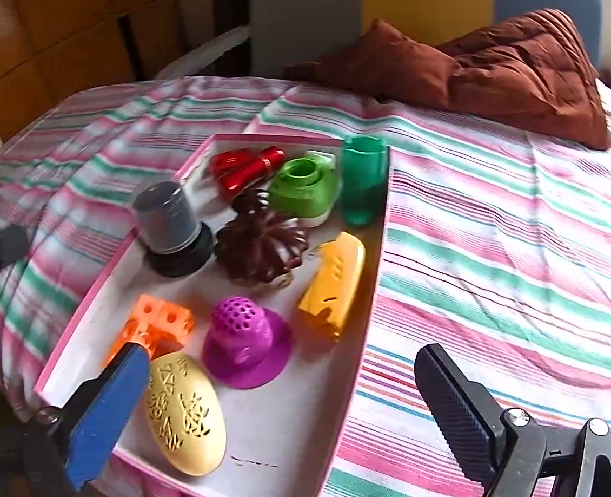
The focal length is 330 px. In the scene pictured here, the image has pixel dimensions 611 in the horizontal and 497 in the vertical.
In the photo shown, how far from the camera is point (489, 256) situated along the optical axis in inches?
9.63

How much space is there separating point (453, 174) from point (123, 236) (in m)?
0.336

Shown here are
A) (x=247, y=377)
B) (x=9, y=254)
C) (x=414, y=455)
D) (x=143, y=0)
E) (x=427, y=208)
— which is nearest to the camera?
(x=9, y=254)

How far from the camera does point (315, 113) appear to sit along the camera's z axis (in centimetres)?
40.4

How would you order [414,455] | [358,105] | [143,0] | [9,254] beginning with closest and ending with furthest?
[9,254]
[414,455]
[358,105]
[143,0]

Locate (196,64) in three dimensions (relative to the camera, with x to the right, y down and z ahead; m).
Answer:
(-0.281, -0.491, 0.751)

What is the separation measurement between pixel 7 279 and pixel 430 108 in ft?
1.856

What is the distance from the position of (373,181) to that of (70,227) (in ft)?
1.051

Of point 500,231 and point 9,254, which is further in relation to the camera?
point 500,231

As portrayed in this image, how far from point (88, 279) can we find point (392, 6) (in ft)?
3.175

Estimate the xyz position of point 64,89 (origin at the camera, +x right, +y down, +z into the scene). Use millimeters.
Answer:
(-782, -531, 788)

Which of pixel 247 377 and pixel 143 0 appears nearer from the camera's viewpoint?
pixel 247 377

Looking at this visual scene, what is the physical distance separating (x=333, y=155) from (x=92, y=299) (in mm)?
243

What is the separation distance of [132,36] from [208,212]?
3.866 ft

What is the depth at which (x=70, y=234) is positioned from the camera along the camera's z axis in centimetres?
29.6

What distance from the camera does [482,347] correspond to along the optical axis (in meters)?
0.194

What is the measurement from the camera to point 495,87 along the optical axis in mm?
360

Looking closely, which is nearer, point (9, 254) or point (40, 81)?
point (9, 254)

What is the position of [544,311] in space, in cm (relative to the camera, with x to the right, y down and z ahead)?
(18.8, 4.9, 20.8)

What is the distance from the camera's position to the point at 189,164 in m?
0.301

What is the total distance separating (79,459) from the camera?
0.178 ft

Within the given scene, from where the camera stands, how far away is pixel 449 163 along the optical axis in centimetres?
32.6

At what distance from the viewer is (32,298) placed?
0.776ft
